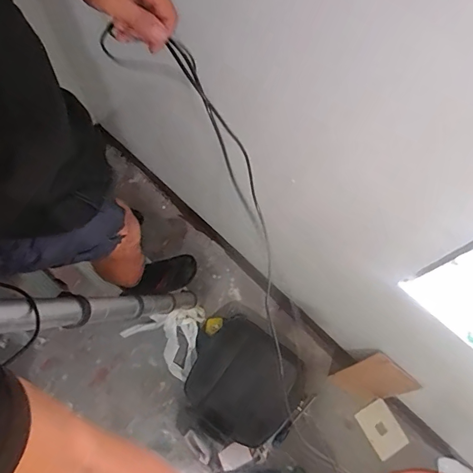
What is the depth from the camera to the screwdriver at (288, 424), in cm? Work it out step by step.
Edge pixels: (313, 394), (274, 446)
True size parallel to the image plane ≈ 27.9 cm
Size in pixels = √((313 − 274)² + (446 − 394)²) = 65 px
Focal length ≈ 420 px
Depth = focal length × true size / size in pixels = 420 × 27.9 / 65 = 180.3 cm
